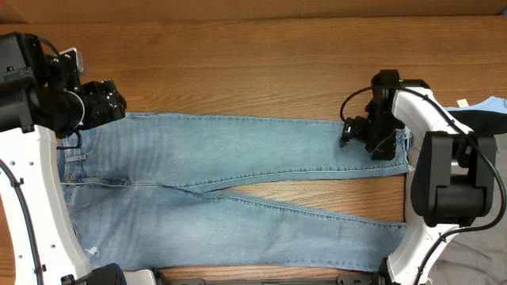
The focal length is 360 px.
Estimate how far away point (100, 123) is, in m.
0.577
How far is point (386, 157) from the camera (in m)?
0.862
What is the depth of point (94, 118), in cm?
57.1
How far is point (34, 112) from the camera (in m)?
0.404
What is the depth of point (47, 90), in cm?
44.4
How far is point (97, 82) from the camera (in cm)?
56.8
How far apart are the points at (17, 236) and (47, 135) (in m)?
0.113
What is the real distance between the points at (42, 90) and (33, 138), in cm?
6.7
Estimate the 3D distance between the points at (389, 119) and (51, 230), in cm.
63.7
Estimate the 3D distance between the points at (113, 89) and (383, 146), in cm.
59.6
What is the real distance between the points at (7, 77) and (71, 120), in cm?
10.1
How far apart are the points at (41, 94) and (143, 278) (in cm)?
37.4
